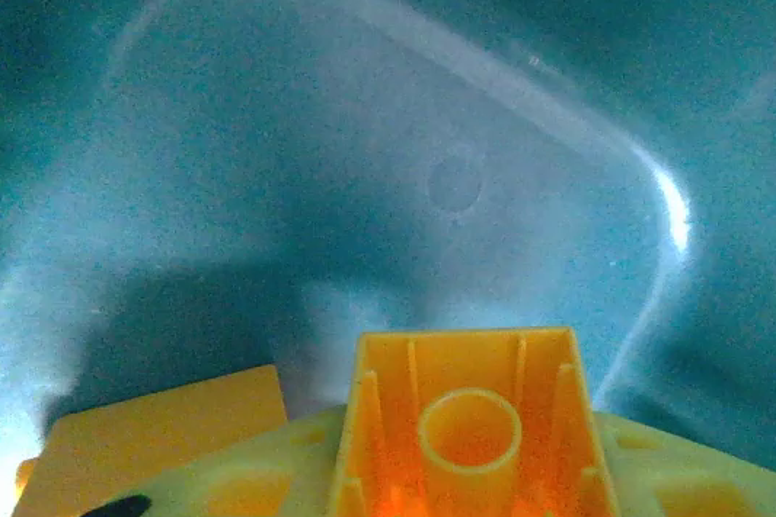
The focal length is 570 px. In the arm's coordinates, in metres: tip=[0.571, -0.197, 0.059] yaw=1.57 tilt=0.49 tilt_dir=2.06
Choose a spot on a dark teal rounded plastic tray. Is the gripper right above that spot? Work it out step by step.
Dark teal rounded plastic tray: pixel (479, 102)
Going straight down, the gripper lands at: (472, 440)
Offset right in the picture: about 0.017 m
Offset up in the picture: about 0.053 m
Picture right, in the arm's axes = (cos(yaw), sin(yaw)) = (cos(1.57), sin(1.57)) = (0.001, 1.000)
Picture up, in the arm's axes = (-sin(yaw), cos(yaw)) = (-1.000, 0.001)
Move = offset right * picture right + offset up * picture up = 0.017 * (0.001, 1.000) + 0.053 * (-1.000, 0.001) = (-0.053, 0.017) m
Goal = tip + move = (0.571, -0.197) + (-0.053, 0.017) = (0.518, -0.180) m
Length of the move = sqrt((-0.053)^2 + 0.017^2) = 0.056 m
Lined up (within 0.02 m)? 0.056 >= 0.02, so no
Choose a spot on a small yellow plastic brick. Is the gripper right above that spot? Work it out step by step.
Small yellow plastic brick: pixel (472, 430)
Going straight down, the gripper lands at: (472, 440)
Offset right in the picture: about -0.005 m
Offset up in the picture: about 0.009 m
Picture right, in the arm's axes = (cos(yaw), sin(yaw)) = (cos(1.57), sin(1.57)) = (0.001, 1.000)
Picture up, in the arm's axes = (-sin(yaw), cos(yaw)) = (-1.000, 0.001)
Move = offset right * picture right + offset up * picture up = -0.005 * (0.001, 1.000) + 0.009 * (-1.000, 0.001) = (-0.009, -0.005) m
Goal = tip + move = (0.571, -0.197) + (-0.009, -0.005) = (0.562, -0.202) m
Length of the move = sqrt((-0.009)^2 + (-0.005)^2) = 0.010 m
Lined up (within 0.02 m)? 0.010 < 0.02, so yes
